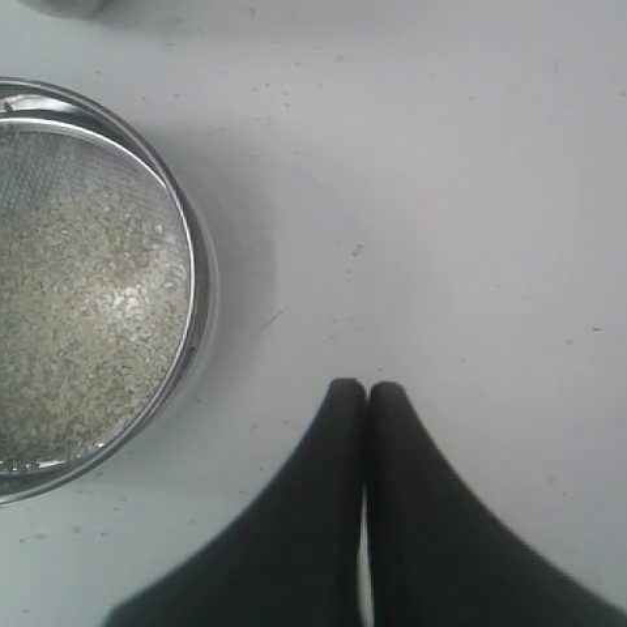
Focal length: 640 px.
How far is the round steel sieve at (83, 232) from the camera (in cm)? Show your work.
Real span ≈ 19.9 cm
Opposite edges: (83, 97), (83, 473)
Span in pixels = 473 - 97 = 376 px
Depth = focal length * real span / span in pixels = 640 * 19.9 / 376 = 33.9 cm
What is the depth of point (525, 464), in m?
0.362
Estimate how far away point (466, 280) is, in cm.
37.9
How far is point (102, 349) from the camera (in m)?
0.373
